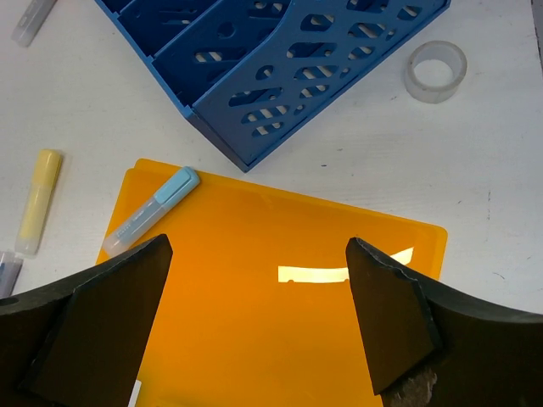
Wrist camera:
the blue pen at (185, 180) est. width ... 21 mm.
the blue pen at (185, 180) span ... 118 mm.
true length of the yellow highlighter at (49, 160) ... 119 mm.
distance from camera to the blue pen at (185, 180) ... 322 mm.
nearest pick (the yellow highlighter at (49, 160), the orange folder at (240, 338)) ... The orange folder.
